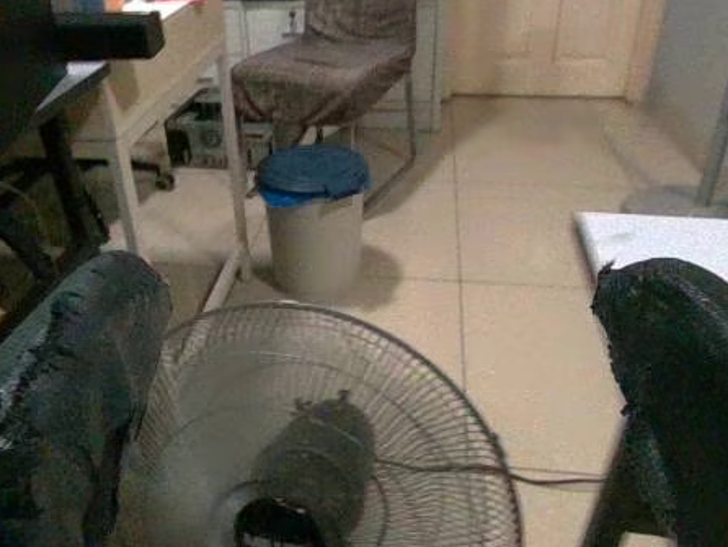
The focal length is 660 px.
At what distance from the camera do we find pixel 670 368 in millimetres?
82

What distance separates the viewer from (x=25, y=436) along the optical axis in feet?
0.20

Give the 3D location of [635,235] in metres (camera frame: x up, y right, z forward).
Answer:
(0.027, 0.191, 0.472)

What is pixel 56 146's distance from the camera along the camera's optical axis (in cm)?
90.0

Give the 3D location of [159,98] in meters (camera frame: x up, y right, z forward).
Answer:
(0.277, -0.325, 1.023)

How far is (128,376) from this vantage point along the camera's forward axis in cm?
8.0

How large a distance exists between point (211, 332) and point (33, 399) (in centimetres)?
62.0

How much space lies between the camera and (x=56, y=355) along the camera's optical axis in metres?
0.07

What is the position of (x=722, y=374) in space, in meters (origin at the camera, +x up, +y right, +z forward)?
(-0.011, 0.038, 0.073)

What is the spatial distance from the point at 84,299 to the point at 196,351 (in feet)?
2.01

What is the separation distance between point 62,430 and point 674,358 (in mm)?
69

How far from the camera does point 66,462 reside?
0.07 metres

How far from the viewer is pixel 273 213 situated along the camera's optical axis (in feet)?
4.45

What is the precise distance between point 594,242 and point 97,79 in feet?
2.26

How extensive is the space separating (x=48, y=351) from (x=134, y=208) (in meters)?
0.97

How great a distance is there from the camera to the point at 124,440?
81mm

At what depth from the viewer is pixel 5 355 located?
70 mm

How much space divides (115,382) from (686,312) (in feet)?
0.22
